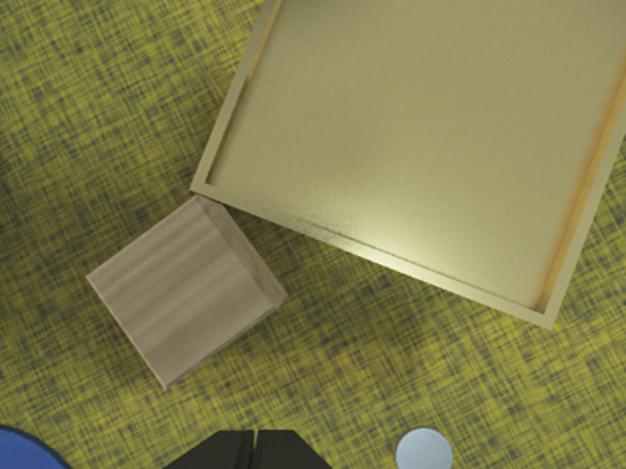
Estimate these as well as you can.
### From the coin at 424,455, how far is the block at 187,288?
Going straight from the coin at 424,455 to the block at 187,288 covers 4.6in.

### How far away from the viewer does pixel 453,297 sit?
From the viewpoint of this photo, pixel 453,297 is 7.9in away.

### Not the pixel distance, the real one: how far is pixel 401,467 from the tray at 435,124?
Measured in 3D, the distance from pixel 401,467 to the tray at 435,124 is 5.4in.

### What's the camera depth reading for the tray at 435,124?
Along the camera's viewing axis, the tray at 435,124 is 7.8in out.

